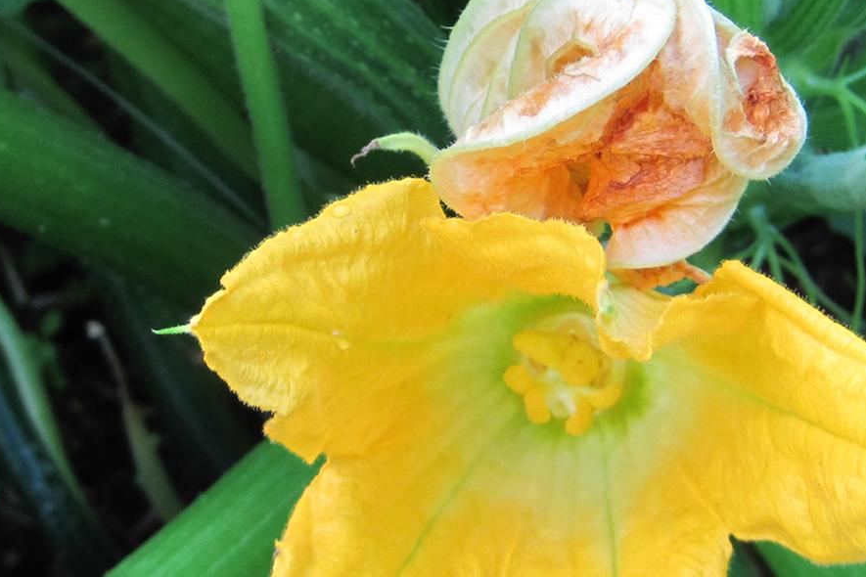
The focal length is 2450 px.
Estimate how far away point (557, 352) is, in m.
0.42
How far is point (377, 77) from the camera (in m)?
0.52
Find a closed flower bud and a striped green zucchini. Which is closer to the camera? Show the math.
Closed flower bud: at (609, 98), depth ≈ 37.1 cm
Striped green zucchini: at (304, 6), depth ≈ 51.4 cm
Compare the depths: 37.1 < 51.4
Closer to the camera: closed flower bud
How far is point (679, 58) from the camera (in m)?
0.37
